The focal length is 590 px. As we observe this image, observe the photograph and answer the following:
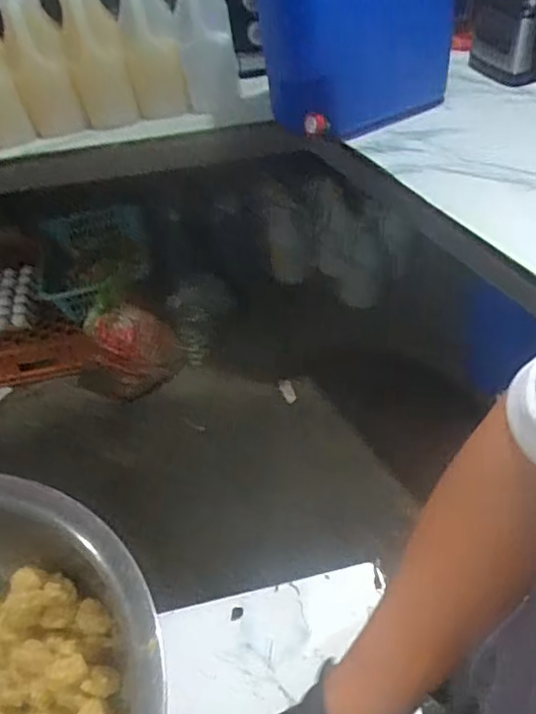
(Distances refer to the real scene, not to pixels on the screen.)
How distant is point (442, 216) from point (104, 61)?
699 mm

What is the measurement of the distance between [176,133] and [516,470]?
1.069 meters

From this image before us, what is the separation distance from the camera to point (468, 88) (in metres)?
1.224

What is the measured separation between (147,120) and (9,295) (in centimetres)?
77.5

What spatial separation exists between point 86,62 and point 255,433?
915mm

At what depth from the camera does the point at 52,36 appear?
1.144 meters

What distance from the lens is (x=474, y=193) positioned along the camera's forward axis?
0.957 metres

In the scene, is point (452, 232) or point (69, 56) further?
point (69, 56)

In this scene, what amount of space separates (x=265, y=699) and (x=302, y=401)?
3.917 feet

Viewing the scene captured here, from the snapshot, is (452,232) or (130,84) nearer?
(452,232)

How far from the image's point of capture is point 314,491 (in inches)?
62.63

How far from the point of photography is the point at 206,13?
1.112 meters

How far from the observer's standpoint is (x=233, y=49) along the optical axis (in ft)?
3.889

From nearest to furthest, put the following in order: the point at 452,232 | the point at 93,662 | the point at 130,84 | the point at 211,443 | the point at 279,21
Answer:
the point at 93,662
the point at 452,232
the point at 279,21
the point at 130,84
the point at 211,443

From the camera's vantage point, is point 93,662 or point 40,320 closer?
point 93,662

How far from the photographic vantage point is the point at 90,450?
1.513 m

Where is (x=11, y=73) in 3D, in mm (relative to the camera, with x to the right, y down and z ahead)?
(-474, -524, 1196)

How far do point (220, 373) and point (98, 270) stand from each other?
55.9 cm

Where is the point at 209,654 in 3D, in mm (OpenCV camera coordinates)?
(-50, 252, 480)

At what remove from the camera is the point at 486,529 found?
28.4cm

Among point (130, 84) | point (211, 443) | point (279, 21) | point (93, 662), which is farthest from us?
point (211, 443)

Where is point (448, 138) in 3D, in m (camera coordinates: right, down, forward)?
(0.323, -0.387, 1.060)

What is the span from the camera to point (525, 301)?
845 mm
